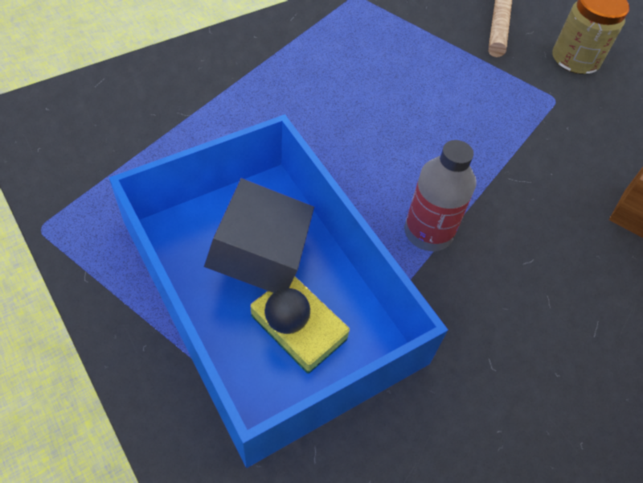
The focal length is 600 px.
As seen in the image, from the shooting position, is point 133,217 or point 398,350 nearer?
point 398,350

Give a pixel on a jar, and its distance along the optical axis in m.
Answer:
[589,34], 0.806 m

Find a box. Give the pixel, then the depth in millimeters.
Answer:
(260, 237), 572 millimeters

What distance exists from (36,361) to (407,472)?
1.002 metres

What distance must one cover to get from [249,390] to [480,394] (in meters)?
0.220

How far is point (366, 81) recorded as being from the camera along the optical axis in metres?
0.823

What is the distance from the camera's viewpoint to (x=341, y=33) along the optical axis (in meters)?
0.879

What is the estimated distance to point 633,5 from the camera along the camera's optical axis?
38.23 inches

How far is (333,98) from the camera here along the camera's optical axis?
799 mm

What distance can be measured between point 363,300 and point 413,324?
71mm

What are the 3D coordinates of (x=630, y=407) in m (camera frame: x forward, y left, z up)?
(0.583, -0.298, -0.160)

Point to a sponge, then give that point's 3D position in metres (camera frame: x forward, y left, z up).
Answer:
(312,336), at (0.572, 0.009, -0.090)

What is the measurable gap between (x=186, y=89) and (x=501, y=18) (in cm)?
46.8

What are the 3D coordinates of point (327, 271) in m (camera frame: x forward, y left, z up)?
(0.643, -0.006, -0.032)

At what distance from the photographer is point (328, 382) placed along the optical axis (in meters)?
0.573

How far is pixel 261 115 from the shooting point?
0.773 metres

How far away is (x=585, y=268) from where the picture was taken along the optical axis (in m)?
0.672

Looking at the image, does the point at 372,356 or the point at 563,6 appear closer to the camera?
the point at 372,356

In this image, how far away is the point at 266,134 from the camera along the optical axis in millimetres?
668

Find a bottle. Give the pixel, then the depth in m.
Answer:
(441, 197), 0.596 m

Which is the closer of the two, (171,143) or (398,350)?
(398,350)
